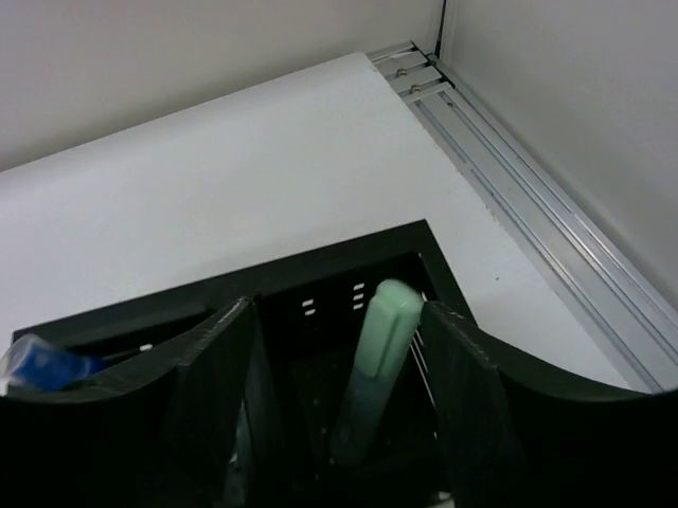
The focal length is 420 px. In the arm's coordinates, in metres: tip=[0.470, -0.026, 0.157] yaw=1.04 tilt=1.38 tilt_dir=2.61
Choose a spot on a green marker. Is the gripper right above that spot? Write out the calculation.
Green marker: at (394, 309)
Going straight down, the gripper lands at: (343, 391)
Offset right in the picture: about 0.024 m
Offset up in the picture: about 0.012 m
Picture right, in the arm's axes = (cos(yaw), sin(yaw)) = (cos(1.04), sin(1.04)) = (0.506, 0.862)
Picture up, in the arm's axes = (-sin(yaw), cos(yaw)) = (-0.862, 0.506)
Move = offset right * picture right + offset up * picture up = 0.024 * (0.506, 0.862) + 0.012 * (-0.862, 0.506) = (0.002, 0.027) m
Target = tip + move = (0.470, -0.026) + (0.002, 0.027) = (0.472, 0.001) m
Length of the move = sqrt(0.002^2 + 0.027^2) = 0.027 m
Lined up (within 0.02 m)? 0.027 >= 0.02, so no
